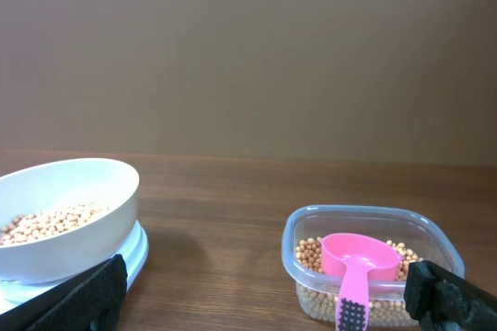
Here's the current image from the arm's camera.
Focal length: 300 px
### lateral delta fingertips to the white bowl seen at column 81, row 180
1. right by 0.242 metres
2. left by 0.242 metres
2.

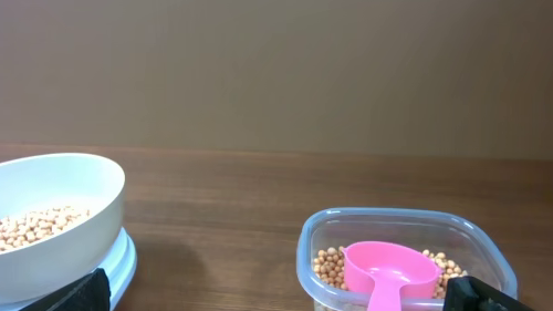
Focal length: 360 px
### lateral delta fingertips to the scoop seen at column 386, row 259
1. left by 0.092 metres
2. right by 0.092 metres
2.

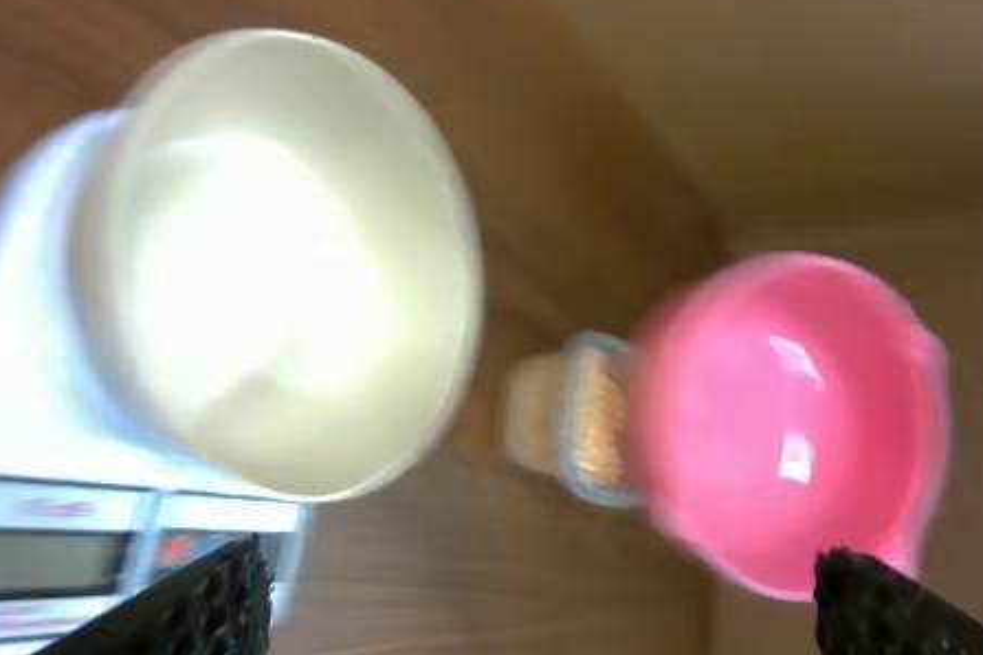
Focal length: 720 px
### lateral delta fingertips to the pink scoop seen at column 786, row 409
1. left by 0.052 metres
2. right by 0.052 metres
2.

